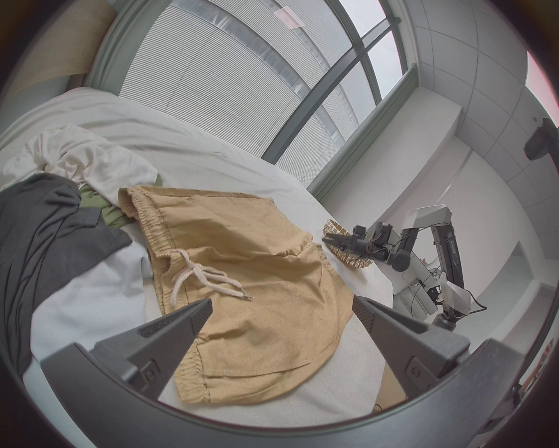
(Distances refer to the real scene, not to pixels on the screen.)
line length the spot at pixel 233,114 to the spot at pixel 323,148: 1.09m
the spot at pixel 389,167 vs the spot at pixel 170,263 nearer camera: the spot at pixel 170,263
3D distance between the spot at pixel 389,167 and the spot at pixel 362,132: 0.57m
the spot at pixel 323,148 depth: 1.63m
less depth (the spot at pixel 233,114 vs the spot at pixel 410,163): the spot at pixel 233,114
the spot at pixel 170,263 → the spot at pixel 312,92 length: 1.65m
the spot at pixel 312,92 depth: 1.11m
